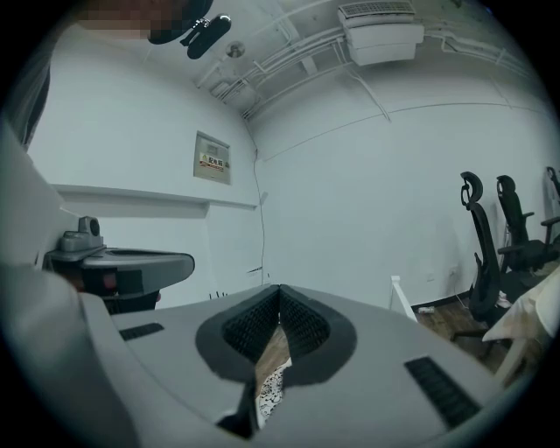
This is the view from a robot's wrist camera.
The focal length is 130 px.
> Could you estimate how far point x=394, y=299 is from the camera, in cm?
25.2 cm from the camera.
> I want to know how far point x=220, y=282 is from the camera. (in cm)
106.7 cm, roughly.
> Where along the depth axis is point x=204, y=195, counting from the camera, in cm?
Roughly 101.6 cm from the viewpoint.
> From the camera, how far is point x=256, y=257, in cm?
About 147.2 cm from the camera.
